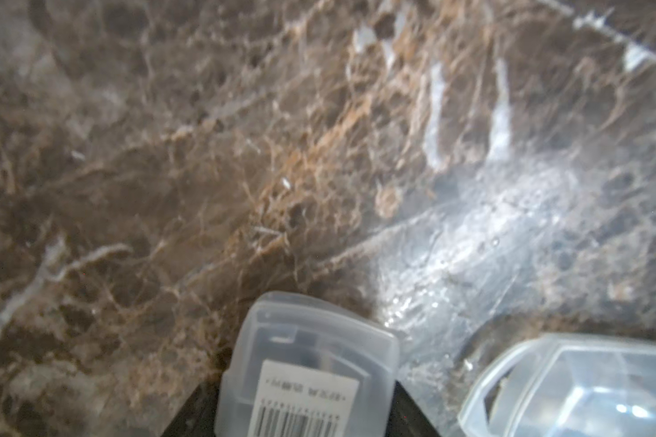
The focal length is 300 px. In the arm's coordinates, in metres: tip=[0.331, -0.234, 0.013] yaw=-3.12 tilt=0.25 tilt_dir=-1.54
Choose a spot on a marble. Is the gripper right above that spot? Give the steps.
Marble: at (432, 143)
Spot straight below the gripper: (296, 398)
Error right in the picture ≈ 0.036 m
Error up in the picture ≈ 0.072 m
Picture right, in the arm's axes = (cos(yaw), sin(yaw)) = (cos(-3.12), sin(-3.12)) = (-1.000, -0.022)
Picture up, in the arm's axes = (-sin(yaw), cos(yaw)) = (0.022, -1.000)
Move = error right * picture right + error up * picture up = 0.036 * (-1.000, -0.022) + 0.072 * (0.022, -1.000) = (-0.034, -0.073) m
Target = tip + move = (0.331, -0.234) + (-0.034, -0.073) = (0.297, -0.307) m
Length of the move = sqrt((-0.034)^2 + (-0.073)^2) = 0.081 m
Lined up (within 0.02 m)? 0.081 >= 0.02, so no
